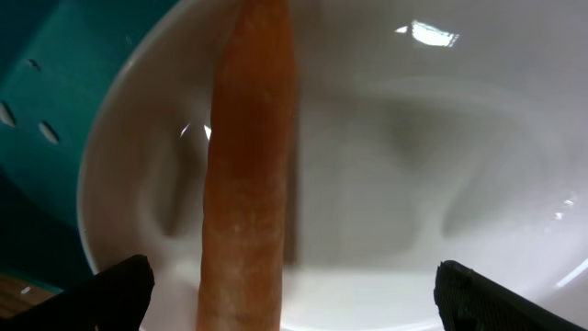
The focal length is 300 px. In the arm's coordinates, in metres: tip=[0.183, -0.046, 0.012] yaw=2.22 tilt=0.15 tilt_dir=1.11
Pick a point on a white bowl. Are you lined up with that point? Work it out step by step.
White bowl: at (439, 164)
Going straight down, the gripper lands at: (289, 237)
Gap right in the picture ≈ 0.047 m
Gap up in the picture ≈ 0.030 m
Picture right, in the arm's axes = (cos(yaw), sin(yaw)) = (cos(2.22), sin(2.22)) = (-0.605, 0.797)
Picture up, in the arm's axes = (-sin(yaw), cos(yaw)) = (-0.797, -0.605)
Move = gap right × picture right + gap up × picture up = 0.047 × (-0.605, 0.797) + 0.030 × (-0.797, -0.605) = (-0.052, 0.019) m
New position = tip + move = (0.183, -0.046) + (-0.052, 0.019) = (0.131, -0.027) m
Length of the move = √((-0.052)² + 0.019²) = 0.055 m
Lined up (within 0.02 m)? 0.055 ≥ 0.02, so no
